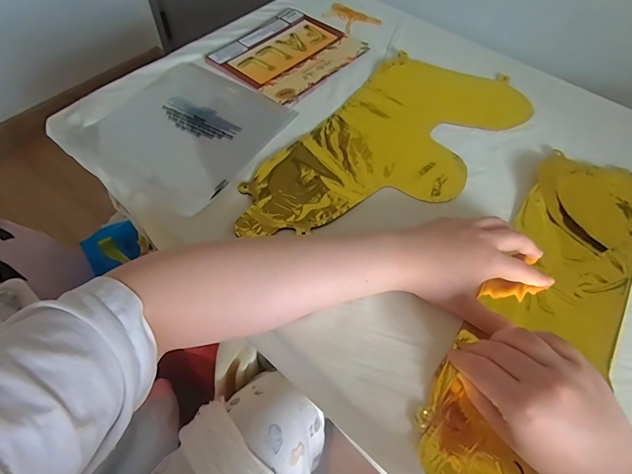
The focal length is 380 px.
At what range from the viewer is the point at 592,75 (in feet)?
2.481

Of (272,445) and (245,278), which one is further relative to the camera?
(272,445)

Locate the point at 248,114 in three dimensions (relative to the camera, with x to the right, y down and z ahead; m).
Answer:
(-0.090, -0.164, 0.507)

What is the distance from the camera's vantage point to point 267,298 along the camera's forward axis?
0.313 metres

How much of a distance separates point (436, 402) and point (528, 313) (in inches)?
5.16

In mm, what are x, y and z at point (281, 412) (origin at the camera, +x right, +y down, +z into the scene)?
(-46, 232, 503)

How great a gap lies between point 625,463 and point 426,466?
0.417ft

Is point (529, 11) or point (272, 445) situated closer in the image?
point (272, 445)

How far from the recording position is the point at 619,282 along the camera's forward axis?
15.02 inches

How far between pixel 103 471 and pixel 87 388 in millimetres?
399

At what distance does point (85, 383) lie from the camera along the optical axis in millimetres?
249

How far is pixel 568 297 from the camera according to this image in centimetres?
37.7

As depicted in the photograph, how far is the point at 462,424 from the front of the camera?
0.313 m

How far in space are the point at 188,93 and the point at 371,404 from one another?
0.457 meters

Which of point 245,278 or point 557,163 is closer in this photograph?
point 245,278

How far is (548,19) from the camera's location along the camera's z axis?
0.746 metres

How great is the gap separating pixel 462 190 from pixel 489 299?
138 millimetres

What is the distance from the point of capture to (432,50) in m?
0.617

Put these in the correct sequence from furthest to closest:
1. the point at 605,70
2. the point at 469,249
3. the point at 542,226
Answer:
the point at 605,70, the point at 542,226, the point at 469,249

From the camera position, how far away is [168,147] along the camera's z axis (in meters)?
0.461

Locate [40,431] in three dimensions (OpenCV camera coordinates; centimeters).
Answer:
(-15.5, 11.0, 21.5)

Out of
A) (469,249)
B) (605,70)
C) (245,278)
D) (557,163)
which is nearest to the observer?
(245,278)

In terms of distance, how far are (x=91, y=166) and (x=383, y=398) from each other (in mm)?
418
